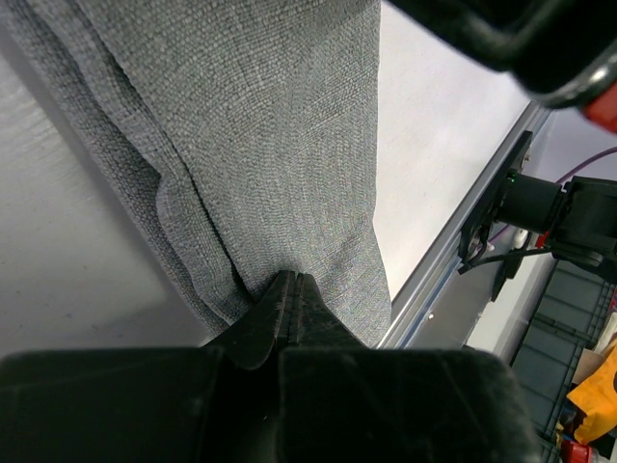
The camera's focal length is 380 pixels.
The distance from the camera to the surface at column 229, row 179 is 4.0 inches.
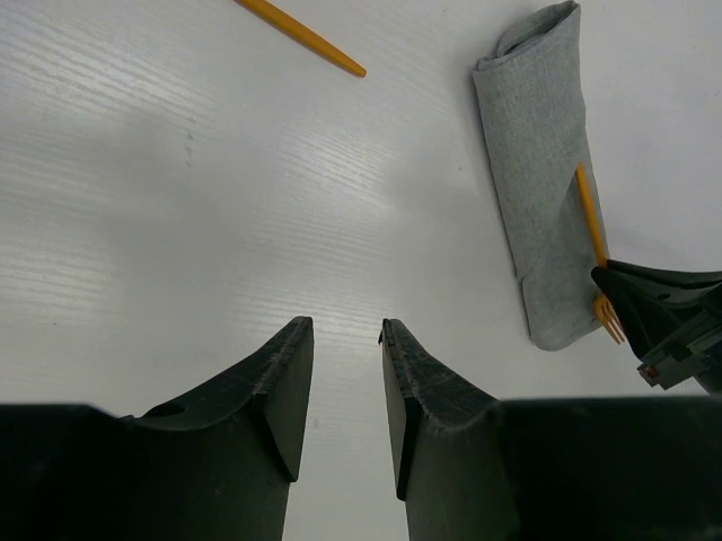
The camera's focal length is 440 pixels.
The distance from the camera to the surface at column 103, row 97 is 8.5 inches.
